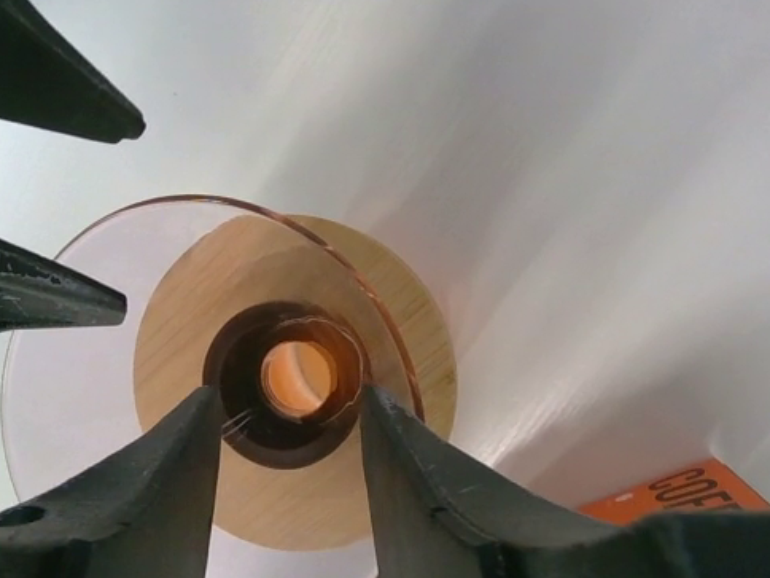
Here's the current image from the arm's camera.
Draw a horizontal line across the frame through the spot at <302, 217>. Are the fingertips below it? Yes.
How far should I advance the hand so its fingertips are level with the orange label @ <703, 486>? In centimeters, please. 3.5 centimeters.
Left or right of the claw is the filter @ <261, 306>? Left, as far as I can tell.
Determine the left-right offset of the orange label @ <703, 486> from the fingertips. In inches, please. My estimate is 7.1 inches right.
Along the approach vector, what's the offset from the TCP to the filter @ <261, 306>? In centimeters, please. 6.3 centimeters more.
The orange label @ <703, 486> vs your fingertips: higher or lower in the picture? The orange label @ <703, 486> is lower in the picture.
